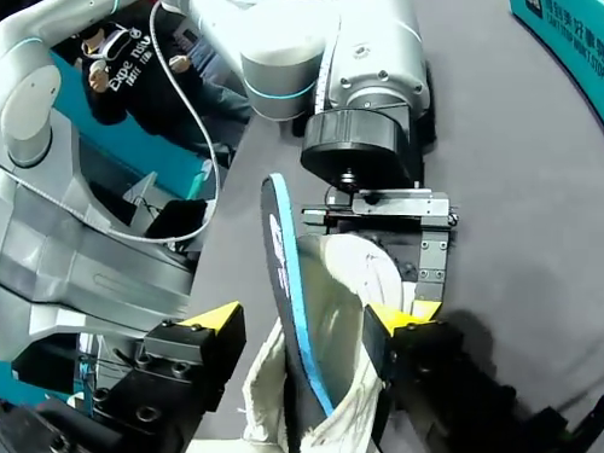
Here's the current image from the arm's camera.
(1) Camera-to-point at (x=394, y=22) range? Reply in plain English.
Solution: Looking through the camera, the point at (x=394, y=22) is about 6.8 in away.
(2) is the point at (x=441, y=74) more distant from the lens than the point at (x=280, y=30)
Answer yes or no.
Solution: yes
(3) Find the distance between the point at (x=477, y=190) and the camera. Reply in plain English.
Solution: The range from the camera to the point at (x=477, y=190) is 7.8 in.
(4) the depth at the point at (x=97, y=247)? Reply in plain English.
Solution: The z-distance from the camera to the point at (x=97, y=247) is 19.9 in.
